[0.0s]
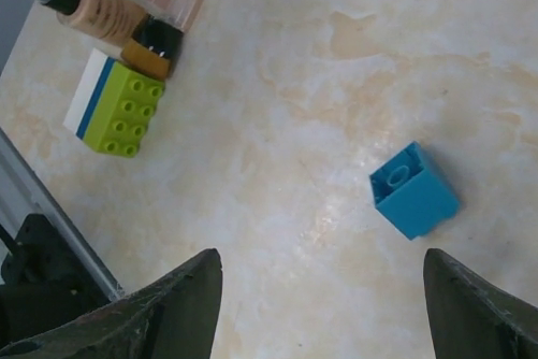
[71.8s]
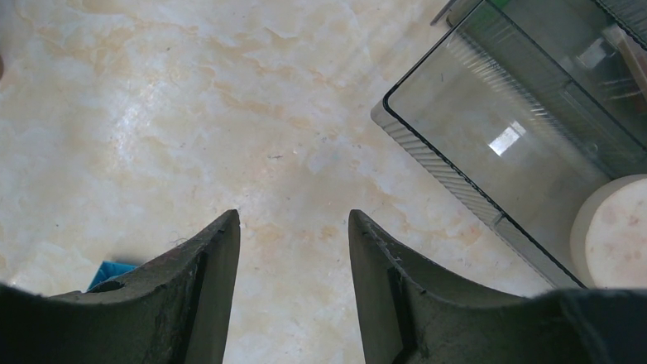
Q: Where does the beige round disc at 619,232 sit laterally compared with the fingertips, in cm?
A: right 19.3
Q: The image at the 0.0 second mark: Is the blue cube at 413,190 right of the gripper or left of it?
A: right
